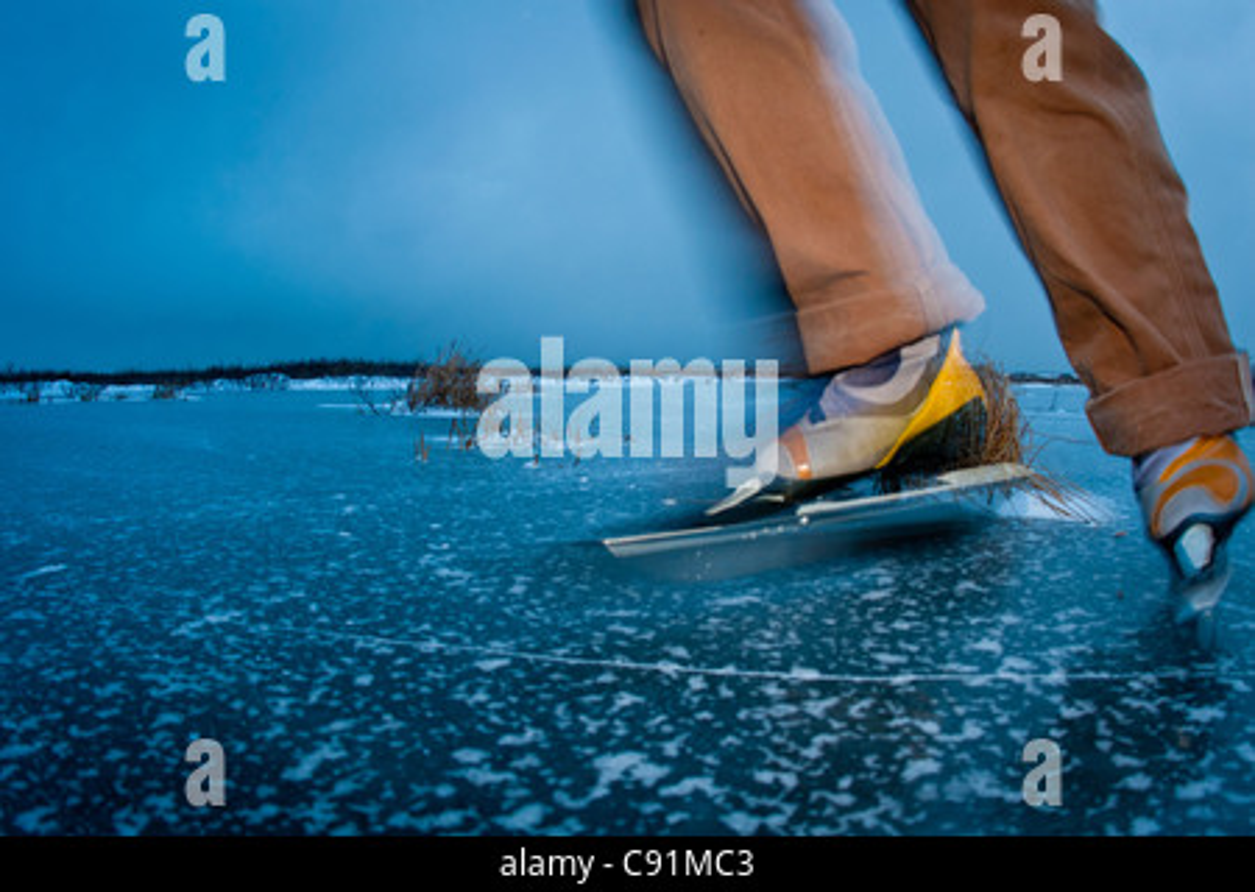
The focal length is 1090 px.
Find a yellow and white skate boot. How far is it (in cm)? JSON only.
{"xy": [871, 419], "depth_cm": 102.6}
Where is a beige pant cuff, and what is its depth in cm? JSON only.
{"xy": [882, 319], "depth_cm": 101.9}
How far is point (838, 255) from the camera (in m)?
1.031
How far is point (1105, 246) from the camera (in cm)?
87.7
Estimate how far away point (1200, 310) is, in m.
0.856
